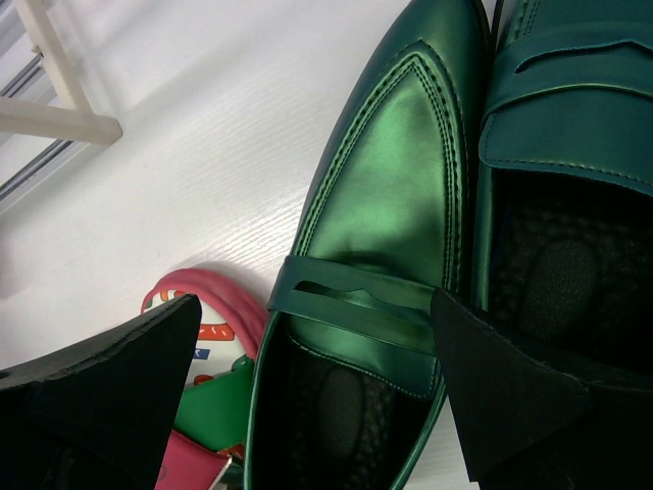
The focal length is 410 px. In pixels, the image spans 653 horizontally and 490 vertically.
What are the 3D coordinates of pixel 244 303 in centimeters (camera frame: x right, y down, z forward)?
(-5.5, 3.6, 26.4)

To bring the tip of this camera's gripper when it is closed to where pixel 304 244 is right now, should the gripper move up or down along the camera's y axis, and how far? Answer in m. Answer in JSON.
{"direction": "up", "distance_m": 0.021}

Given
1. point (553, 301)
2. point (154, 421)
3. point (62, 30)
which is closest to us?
point (154, 421)

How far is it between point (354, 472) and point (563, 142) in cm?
20.7

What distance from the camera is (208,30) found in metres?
0.266

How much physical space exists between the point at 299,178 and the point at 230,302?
0.301ft

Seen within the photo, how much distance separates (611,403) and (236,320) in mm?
225

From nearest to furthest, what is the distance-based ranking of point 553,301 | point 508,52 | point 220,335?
point 508,52 → point 553,301 → point 220,335

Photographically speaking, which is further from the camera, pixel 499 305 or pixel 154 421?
pixel 499 305

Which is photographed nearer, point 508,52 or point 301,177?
point 508,52

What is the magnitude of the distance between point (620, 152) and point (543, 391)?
9.3cm

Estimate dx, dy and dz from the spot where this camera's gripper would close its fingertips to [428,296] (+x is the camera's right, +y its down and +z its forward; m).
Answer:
(0.049, 0.002, 0.026)

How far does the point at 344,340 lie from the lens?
213mm

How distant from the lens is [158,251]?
12.06 inches

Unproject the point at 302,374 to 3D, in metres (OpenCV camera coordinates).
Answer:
(-0.015, 0.075, 0.240)

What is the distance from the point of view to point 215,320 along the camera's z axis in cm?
25.7

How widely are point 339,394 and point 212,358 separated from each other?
88mm

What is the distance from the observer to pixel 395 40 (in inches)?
7.15

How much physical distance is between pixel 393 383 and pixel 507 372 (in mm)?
125

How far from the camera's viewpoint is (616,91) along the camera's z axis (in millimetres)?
131

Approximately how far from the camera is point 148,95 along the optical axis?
28.9 cm

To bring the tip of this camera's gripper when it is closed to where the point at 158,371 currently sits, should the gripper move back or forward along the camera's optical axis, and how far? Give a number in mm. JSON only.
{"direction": "back", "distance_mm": 37}

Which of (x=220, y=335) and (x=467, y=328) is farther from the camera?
(x=220, y=335)

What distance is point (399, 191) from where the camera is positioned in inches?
7.41

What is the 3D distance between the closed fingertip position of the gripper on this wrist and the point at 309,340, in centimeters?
7.9

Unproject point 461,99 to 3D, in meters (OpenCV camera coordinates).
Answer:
(0.058, -0.065, 0.174)

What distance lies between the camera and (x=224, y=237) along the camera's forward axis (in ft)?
0.936
